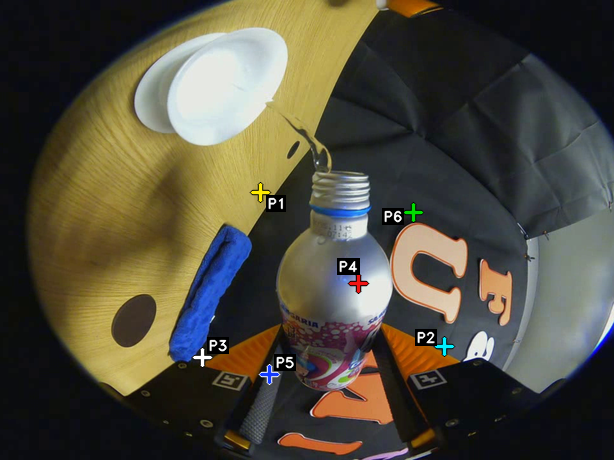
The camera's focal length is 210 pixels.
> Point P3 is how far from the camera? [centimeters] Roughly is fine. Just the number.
40
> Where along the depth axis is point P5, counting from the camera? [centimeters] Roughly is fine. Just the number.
8
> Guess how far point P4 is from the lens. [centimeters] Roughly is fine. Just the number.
8
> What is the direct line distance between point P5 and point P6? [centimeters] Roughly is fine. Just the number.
63
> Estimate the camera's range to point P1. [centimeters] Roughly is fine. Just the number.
44
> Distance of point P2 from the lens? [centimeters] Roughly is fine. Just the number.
42
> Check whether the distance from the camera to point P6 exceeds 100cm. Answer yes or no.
no
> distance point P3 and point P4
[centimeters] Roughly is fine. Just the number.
58
